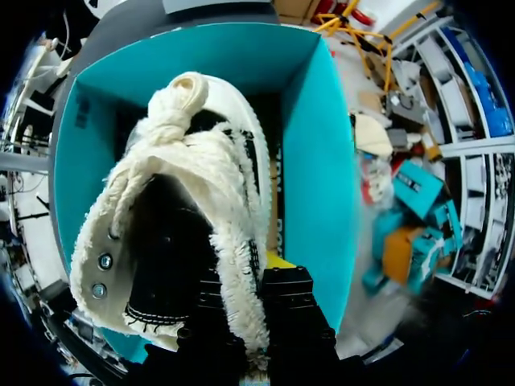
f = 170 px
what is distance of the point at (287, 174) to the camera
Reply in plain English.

Looking through the camera, the point at (287, 174) is about 0.223 m away.

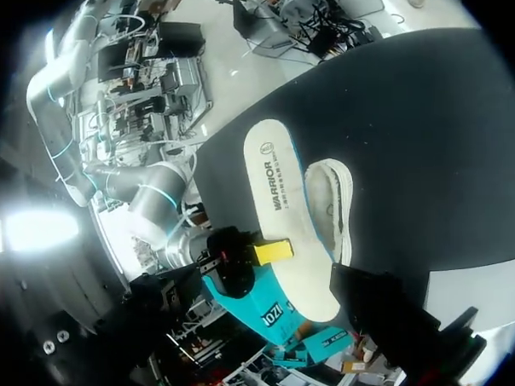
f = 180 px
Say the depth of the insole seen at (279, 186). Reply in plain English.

The estimated depth of the insole seen at (279, 186) from the camera is 0.182 m.

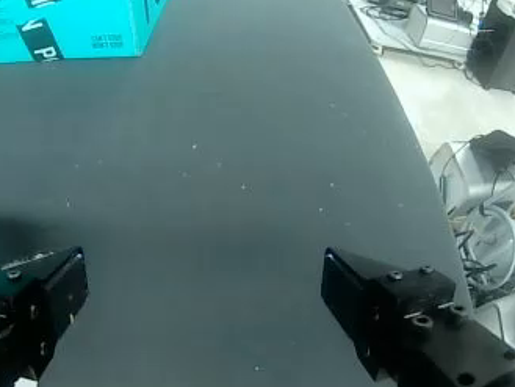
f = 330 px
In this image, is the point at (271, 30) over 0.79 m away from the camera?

No

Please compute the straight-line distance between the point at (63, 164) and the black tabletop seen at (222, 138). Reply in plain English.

A straight line from the point at (63, 164) to the black tabletop seen at (222, 138) would be 0.177 m long.

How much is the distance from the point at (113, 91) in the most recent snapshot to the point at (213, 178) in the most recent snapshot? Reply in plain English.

The point at (113, 91) in the most recent snapshot and the point at (213, 178) in the most recent snapshot sit about 0.184 m from each other.

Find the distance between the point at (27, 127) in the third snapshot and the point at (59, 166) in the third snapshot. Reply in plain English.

In the real scene, the point at (27, 127) in the third snapshot and the point at (59, 166) in the third snapshot are separated by 0.089 m, point to point.

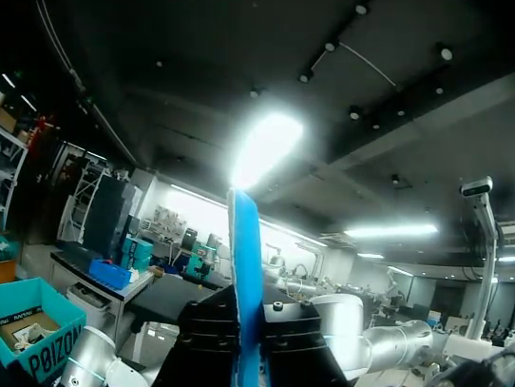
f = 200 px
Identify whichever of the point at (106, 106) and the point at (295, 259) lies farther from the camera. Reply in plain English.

For the point at (106, 106) versus the point at (295, 259), the deeper object is the point at (295, 259).

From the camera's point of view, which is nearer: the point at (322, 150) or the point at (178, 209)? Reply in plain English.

Between the point at (322, 150) and the point at (178, 209), the one more in the foreground is the point at (322, 150).

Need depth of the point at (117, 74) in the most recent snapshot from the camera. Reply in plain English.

The point at (117, 74) in the most recent snapshot is at a depth of 1.822 m.

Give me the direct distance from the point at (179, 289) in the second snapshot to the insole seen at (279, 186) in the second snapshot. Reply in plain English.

Straight-line distance, the point at (179, 289) in the second snapshot to the insole seen at (279, 186) in the second snapshot: 0.136 m.

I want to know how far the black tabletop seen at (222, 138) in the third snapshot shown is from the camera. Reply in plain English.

The image puts the black tabletop seen at (222, 138) in the third snapshot shown at a depth of 0.353 m.

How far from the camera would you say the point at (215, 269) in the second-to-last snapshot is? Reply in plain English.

The estimated depth of the point at (215, 269) in the second-to-last snapshot from the camera is 0.275 m.

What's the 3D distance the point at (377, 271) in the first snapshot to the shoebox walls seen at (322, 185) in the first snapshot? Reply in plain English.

As the crow flies, the point at (377, 271) in the first snapshot to the shoebox walls seen at (322, 185) in the first snapshot is 1.515 m.

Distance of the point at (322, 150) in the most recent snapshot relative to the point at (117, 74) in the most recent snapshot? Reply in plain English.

Measured point to point, the point at (117, 74) in the most recent snapshot and the point at (322, 150) in the most recent snapshot are 2.904 m apart.

